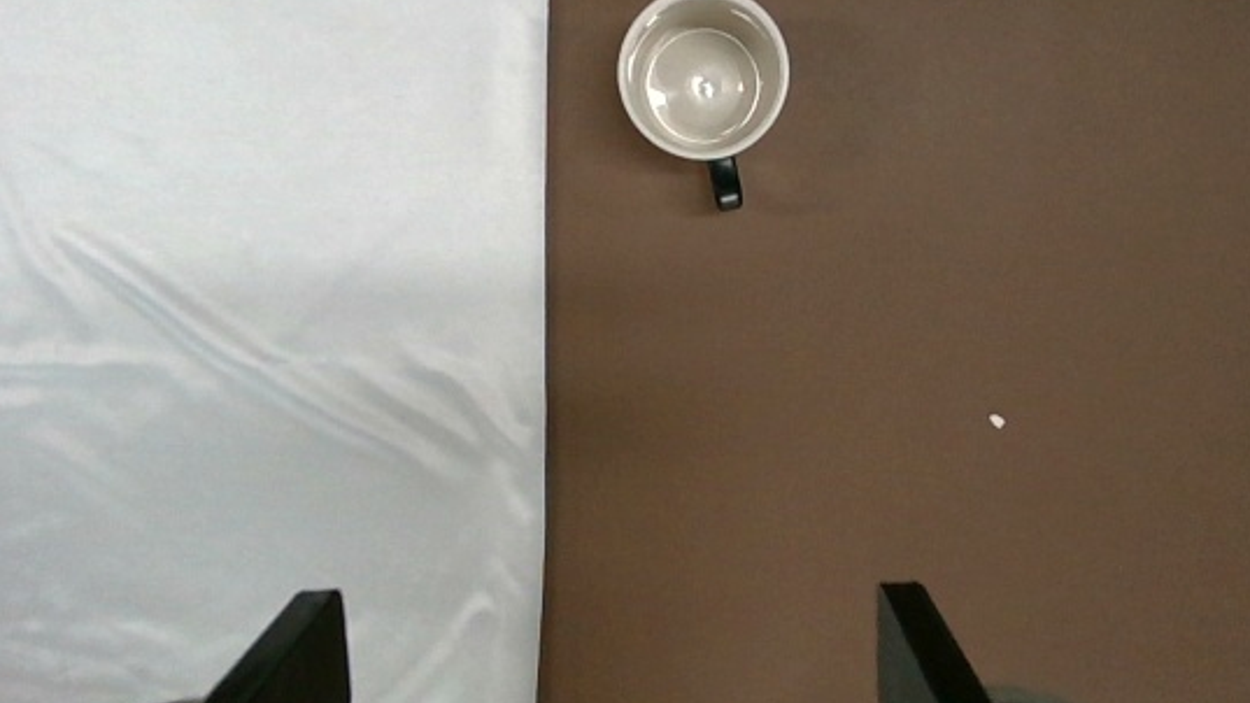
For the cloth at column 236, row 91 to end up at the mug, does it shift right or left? right
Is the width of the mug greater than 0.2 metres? No
